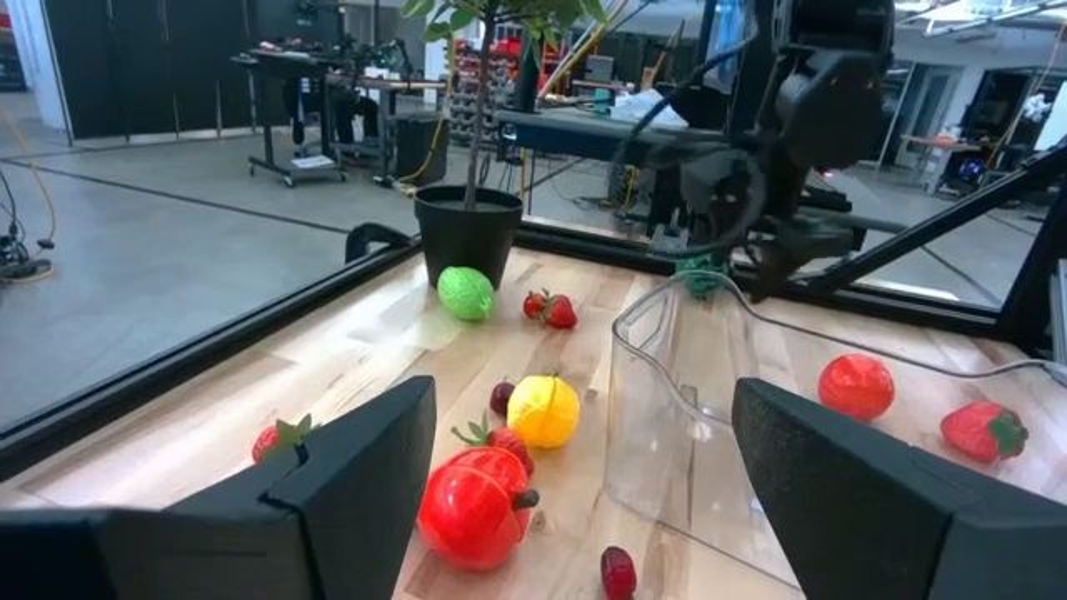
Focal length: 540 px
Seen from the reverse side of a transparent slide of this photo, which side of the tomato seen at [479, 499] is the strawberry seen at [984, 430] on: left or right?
left
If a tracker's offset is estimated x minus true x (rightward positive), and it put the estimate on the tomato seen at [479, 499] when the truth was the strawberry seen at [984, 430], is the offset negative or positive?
negative
